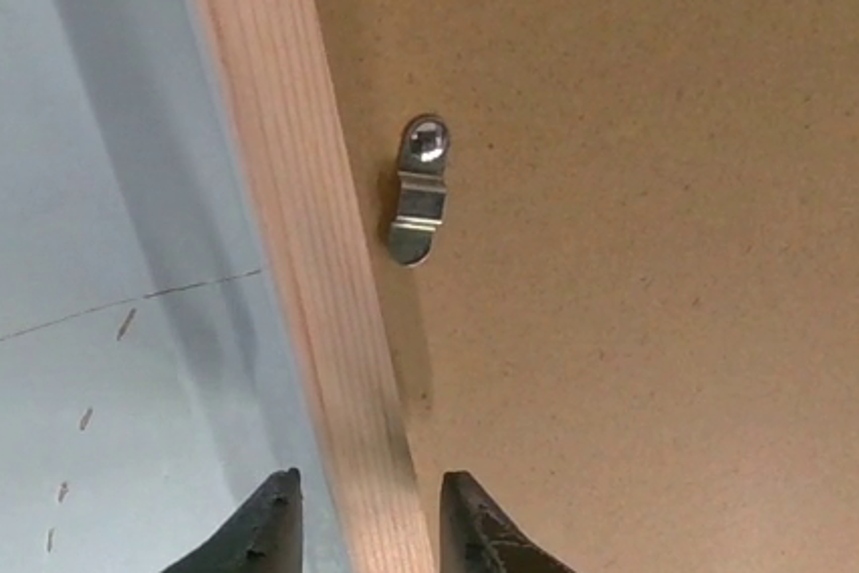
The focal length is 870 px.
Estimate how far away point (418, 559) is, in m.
0.168
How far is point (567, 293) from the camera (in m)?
0.160
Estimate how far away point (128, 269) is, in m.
0.142
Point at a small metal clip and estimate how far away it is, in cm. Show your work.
Position in the image: (418, 194)
Endpoints: (410, 264), (431, 116)
Span in pixels = √((431 − 410)² + (264 − 116)²) = 149 px
Actual span ≈ 2.4 cm
Depth = focal length × actual span / span in pixels = 870 × 2.4 / 149 = 14.0 cm
